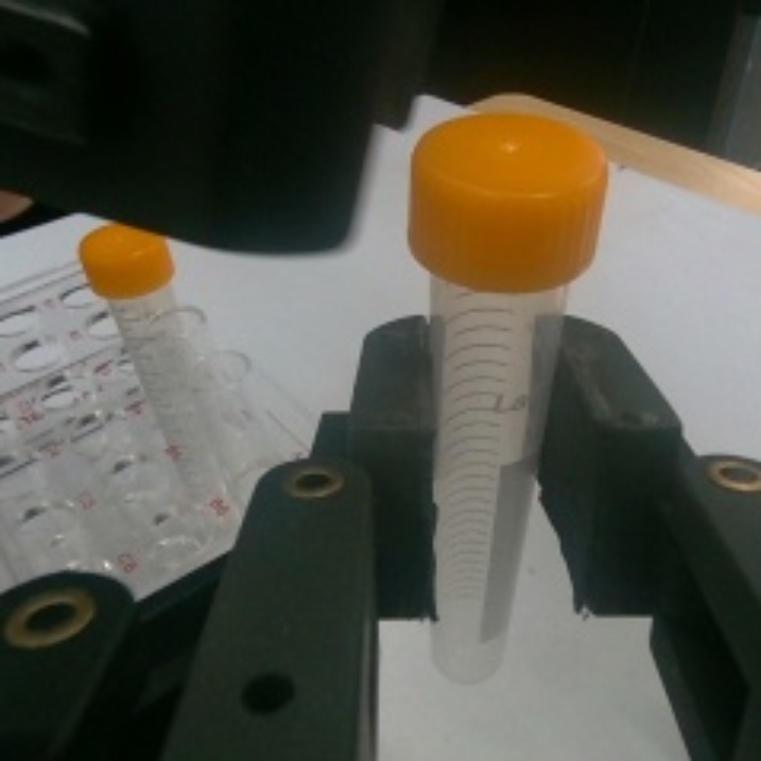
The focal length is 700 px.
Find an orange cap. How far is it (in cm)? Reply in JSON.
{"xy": [507, 167], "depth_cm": 6.7}
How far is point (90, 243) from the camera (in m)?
0.167
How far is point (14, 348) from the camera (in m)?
0.225
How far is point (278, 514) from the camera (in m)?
0.067
